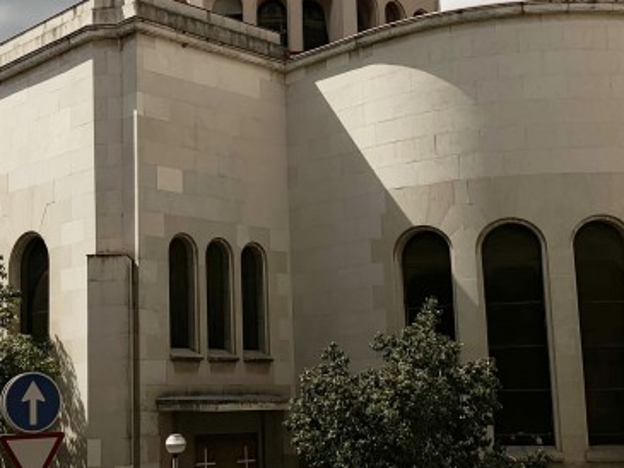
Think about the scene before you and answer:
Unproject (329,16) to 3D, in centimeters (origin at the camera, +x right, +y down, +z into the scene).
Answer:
(47, -660, 3041)

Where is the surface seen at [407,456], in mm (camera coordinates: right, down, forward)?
(1568, 3739, 16995)

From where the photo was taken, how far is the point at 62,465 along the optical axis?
66.7ft

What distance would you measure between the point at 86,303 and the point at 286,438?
605 cm

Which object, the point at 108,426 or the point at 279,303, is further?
the point at 279,303

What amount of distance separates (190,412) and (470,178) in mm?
7838

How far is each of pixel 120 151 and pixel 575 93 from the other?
32.1 feet

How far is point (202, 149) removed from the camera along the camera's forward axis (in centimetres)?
2250

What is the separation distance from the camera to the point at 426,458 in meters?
16.9

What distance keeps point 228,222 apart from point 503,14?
24.8 feet

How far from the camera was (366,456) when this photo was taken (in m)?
17.1

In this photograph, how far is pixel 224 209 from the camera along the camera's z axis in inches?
899

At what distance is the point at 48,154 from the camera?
2227 cm

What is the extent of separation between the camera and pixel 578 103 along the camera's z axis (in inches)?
870

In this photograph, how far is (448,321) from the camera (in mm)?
22224

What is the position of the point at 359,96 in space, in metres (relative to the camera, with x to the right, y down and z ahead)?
(1.07, -3.21, 23.48)

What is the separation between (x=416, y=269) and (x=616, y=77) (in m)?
5.86

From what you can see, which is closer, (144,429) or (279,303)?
(144,429)

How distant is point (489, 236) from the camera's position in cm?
2210

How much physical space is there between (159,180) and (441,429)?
26.7 ft
